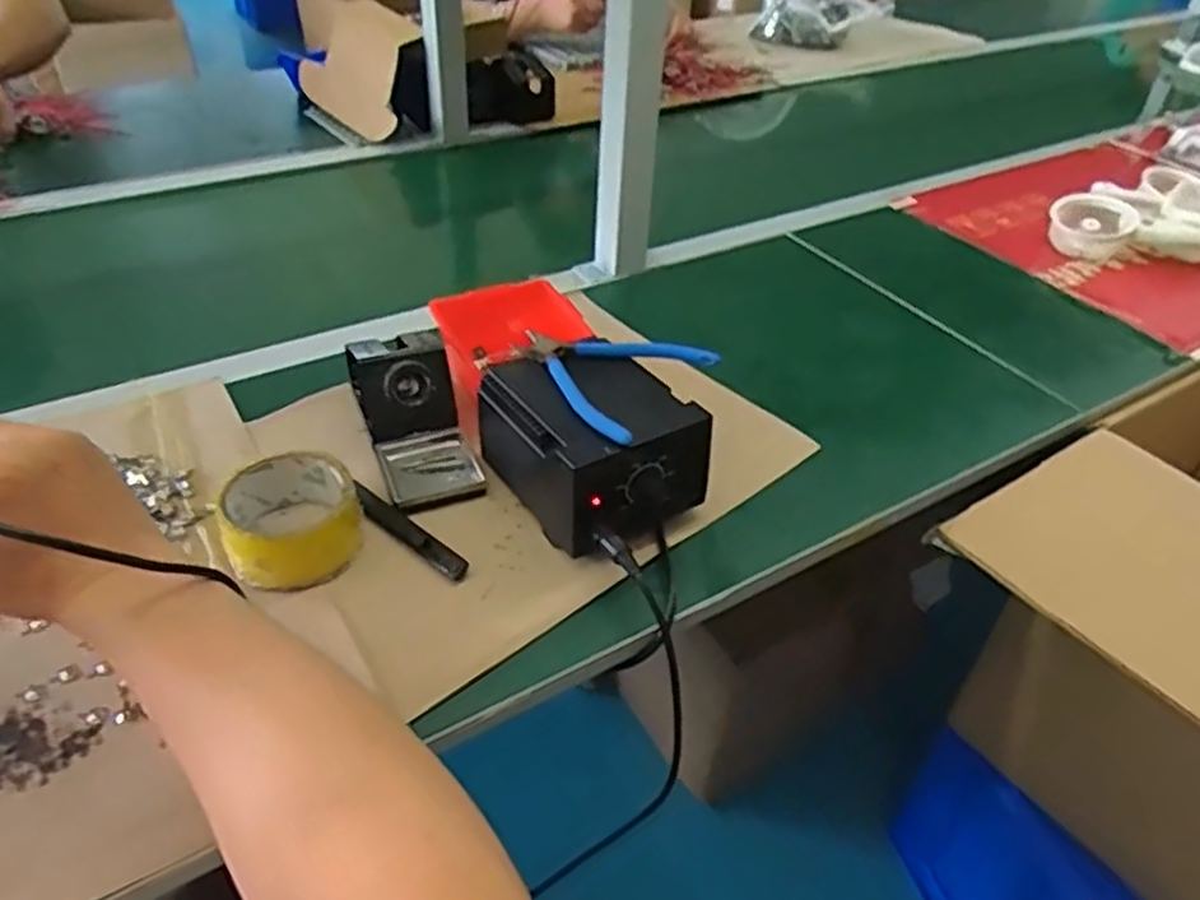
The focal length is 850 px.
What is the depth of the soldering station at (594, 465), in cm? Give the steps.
Opposite edges: (480, 448), (711, 448)
Physical size ≈ 16.9 cm
Apparent size = 711 - 480 = 231 px
Distance from the camera = focal length * physical size / apparent size = 850 * 16.9 / 231 = 62.2 cm
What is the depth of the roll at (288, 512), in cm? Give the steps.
Opposite edges: (215, 514), (363, 514)
Physical size ≈ 10.1 cm
Apparent size = 363 - 215 = 148 px
Distance from the camera = focal length * physical size / apparent size = 850 * 10.1 / 148 = 58.0 cm
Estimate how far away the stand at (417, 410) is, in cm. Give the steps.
Opposite edges: (388, 339), (441, 502)
Physical size ≈ 13.3 cm
Apparent size = sqrt((441 - 388)^2 + (502 - 339)^2) = 171 px
Distance from the camera = focal length * physical size / apparent size = 850 * 13.3 / 171 = 66.1 cm
